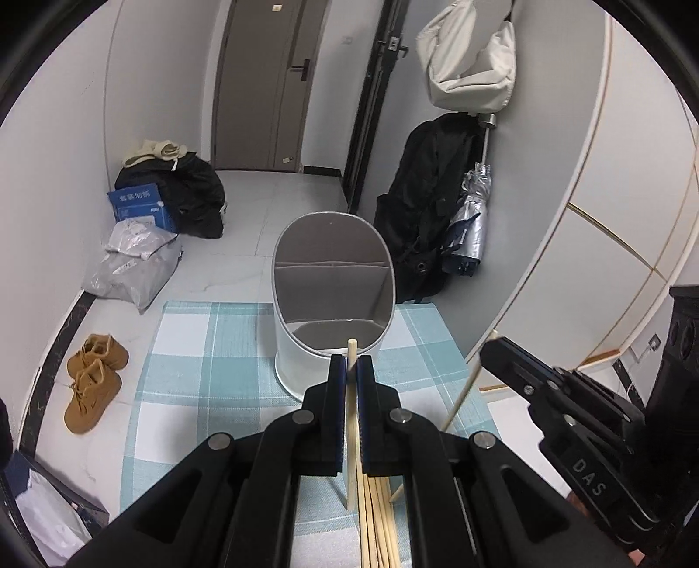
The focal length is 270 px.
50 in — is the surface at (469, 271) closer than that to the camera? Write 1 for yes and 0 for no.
1

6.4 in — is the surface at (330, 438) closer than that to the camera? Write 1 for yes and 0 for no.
1

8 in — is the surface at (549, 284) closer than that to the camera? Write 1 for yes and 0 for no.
0

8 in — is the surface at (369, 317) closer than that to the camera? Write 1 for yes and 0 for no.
0

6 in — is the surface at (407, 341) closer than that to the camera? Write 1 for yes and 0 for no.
0

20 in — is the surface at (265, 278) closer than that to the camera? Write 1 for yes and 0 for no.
0

